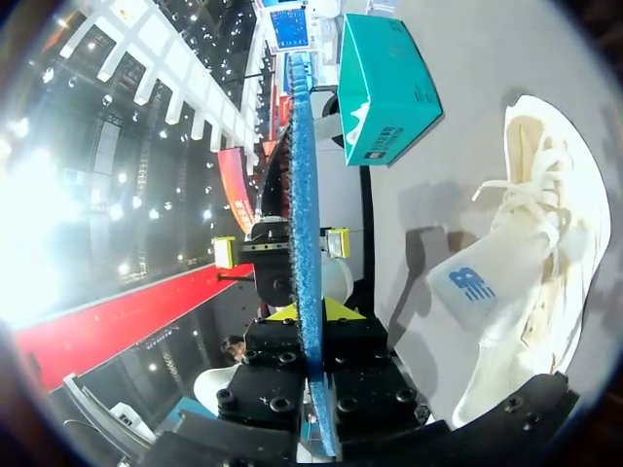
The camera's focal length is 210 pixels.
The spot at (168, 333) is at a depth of 412.0cm.
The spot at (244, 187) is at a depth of 627.2cm.
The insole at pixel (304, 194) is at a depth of 6.7cm.
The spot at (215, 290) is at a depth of 582.2cm.
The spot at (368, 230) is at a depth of 253.5cm.
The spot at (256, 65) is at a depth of 620.9cm.
